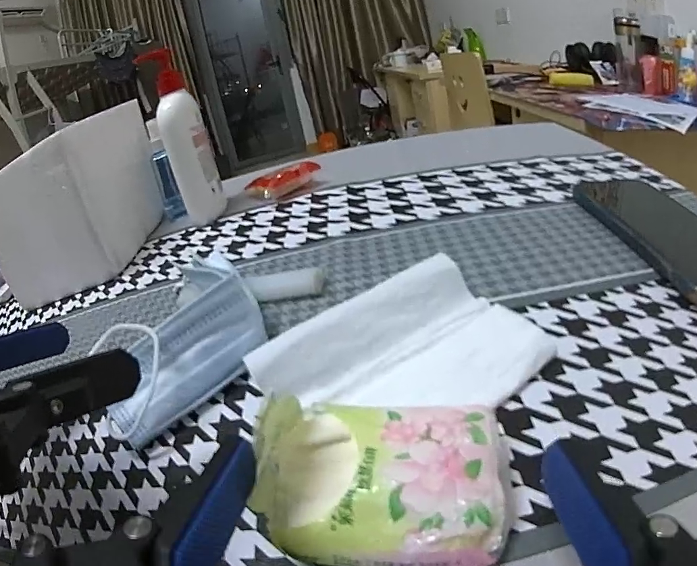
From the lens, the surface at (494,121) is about 973 mm away.
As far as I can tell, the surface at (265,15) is 3243 mm from the camera.
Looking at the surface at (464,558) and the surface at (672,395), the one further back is the surface at (672,395).
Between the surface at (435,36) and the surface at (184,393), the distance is 3700 mm.
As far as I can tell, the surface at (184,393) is 179 mm from the camera.
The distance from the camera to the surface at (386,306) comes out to 196 mm.
